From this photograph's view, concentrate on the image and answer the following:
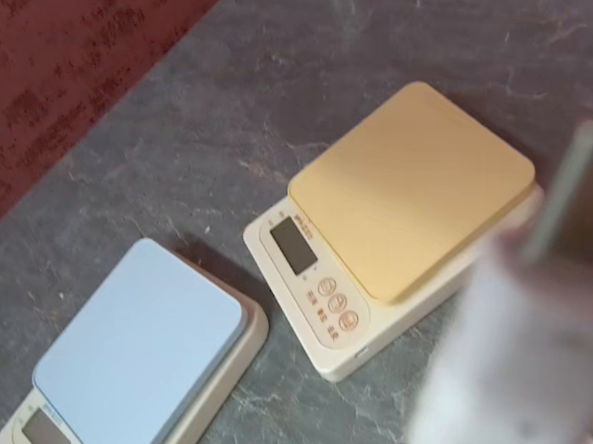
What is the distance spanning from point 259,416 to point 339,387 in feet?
0.185

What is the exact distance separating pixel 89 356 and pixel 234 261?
0.387 feet

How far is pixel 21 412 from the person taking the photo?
362 mm

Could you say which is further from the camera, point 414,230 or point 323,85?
point 323,85

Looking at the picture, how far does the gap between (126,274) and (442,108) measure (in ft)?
0.831

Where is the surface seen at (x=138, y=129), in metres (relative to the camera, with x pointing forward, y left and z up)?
(0.537, 0.157, 0.083)

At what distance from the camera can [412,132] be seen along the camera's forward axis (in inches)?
13.22

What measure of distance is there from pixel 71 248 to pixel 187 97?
18.0 cm

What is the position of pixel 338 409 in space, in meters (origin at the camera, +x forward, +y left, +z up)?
(0.285, -0.027, -0.108)

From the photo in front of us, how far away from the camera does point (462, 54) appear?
1.331 ft

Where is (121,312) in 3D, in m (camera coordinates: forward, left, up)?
(0.355, 0.121, -0.062)

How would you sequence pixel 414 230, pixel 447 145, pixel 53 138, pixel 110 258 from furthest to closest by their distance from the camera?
pixel 53 138, pixel 110 258, pixel 447 145, pixel 414 230

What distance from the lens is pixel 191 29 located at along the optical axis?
60.2cm

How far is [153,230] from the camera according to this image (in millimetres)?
444

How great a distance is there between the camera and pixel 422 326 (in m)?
0.293

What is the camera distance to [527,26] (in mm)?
394

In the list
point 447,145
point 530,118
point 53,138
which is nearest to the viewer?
point 447,145

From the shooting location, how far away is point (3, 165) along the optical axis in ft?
1.899

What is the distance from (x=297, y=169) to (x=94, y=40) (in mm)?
315

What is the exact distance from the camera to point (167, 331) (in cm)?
32.8

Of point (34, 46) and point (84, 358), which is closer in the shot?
point (84, 358)

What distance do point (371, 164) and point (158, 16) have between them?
401 mm

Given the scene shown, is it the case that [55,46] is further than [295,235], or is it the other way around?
[55,46]
